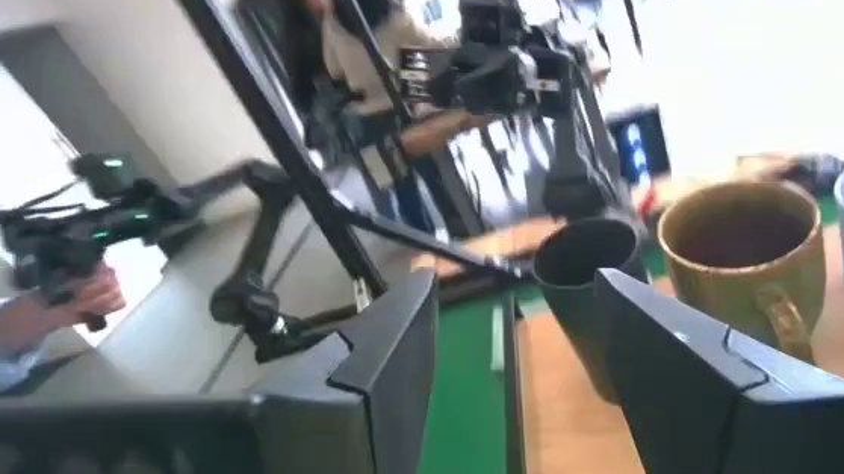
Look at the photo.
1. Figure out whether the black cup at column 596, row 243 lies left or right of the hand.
I'd say right.
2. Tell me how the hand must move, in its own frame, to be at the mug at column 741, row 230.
In the gripper frame, the offset from the fingertips to the mug at column 741, row 230 is 18.1 cm to the right, 8.9 cm down and 23.8 cm forward.
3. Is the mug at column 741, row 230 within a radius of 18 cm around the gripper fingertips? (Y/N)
N
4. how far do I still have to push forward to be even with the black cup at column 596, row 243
Still 25.1 cm.
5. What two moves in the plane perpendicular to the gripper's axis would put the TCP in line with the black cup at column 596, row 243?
Shift 7.7 cm to the right and 10.5 cm down.
